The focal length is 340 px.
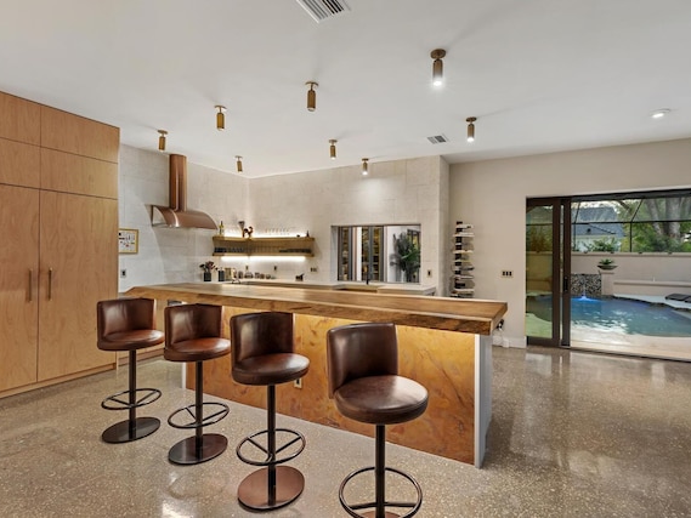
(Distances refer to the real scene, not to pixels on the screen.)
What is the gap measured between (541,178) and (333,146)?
10.8 feet

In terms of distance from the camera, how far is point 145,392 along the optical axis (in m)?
3.67

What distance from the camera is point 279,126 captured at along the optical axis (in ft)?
13.9

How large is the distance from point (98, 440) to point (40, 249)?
2.25m

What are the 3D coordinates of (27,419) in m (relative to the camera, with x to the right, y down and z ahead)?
(-2.78, 1.41, 3.09)

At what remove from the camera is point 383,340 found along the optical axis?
185cm

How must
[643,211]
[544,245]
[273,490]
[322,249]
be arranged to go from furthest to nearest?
[643,211], [322,249], [544,245], [273,490]

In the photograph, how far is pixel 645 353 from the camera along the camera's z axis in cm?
475

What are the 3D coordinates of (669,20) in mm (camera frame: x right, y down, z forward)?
(2123, -1564, 2138)

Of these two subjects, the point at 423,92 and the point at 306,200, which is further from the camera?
the point at 306,200

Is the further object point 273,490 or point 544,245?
point 544,245

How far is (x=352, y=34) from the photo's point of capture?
2.40m

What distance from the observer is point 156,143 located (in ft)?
16.4

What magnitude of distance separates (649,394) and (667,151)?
10.8ft

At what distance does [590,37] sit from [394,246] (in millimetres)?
5159

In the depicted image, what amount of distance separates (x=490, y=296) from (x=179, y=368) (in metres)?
4.75

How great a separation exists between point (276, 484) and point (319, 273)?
4.44 m

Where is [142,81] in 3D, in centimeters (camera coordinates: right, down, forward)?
(-185, -162, 319)

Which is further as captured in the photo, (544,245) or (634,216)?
(634,216)

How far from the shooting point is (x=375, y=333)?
185 centimetres

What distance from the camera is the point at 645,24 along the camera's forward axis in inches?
86.2

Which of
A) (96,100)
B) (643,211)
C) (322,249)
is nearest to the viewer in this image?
(96,100)

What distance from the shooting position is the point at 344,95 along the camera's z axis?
335cm
